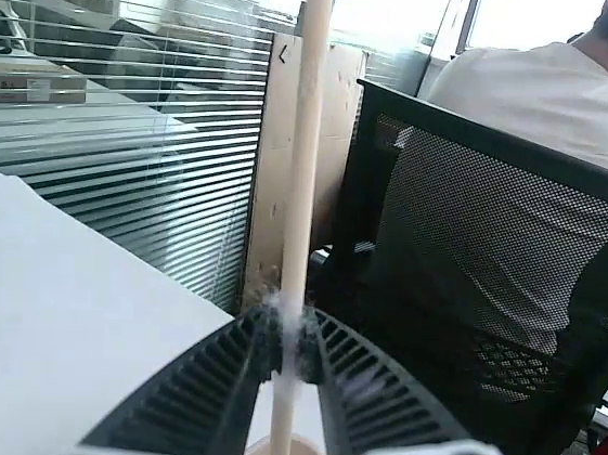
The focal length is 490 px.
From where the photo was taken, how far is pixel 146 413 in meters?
0.09

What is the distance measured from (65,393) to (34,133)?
58.4 centimetres

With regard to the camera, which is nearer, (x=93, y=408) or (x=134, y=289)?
(x=93, y=408)

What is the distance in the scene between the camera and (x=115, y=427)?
86 millimetres

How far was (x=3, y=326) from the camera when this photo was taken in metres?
0.43

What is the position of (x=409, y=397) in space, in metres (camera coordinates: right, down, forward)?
(0.021, 0.034, 0.096)

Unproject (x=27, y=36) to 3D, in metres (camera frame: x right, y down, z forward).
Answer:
(-0.427, -0.296, 0.768)

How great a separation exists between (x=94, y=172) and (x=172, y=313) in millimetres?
528

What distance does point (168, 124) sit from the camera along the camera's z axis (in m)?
1.03

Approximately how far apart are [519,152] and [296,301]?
1.680 ft

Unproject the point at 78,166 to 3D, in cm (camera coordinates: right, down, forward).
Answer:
(-41.1, -11.2, 90.4)

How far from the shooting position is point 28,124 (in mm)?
810

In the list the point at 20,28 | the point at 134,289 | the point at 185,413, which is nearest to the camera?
the point at 185,413

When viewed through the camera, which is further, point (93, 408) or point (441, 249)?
point (441, 249)

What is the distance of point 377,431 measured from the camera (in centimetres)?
8.7

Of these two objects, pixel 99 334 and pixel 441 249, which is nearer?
pixel 99 334

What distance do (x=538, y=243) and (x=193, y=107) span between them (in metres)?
0.76

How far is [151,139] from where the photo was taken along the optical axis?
1011 millimetres

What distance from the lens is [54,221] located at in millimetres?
629

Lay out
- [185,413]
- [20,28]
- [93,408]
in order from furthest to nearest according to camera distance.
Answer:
[20,28], [93,408], [185,413]

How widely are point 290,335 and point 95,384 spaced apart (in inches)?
12.89

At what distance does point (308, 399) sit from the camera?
0.43 meters

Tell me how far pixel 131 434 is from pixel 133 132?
3.174ft
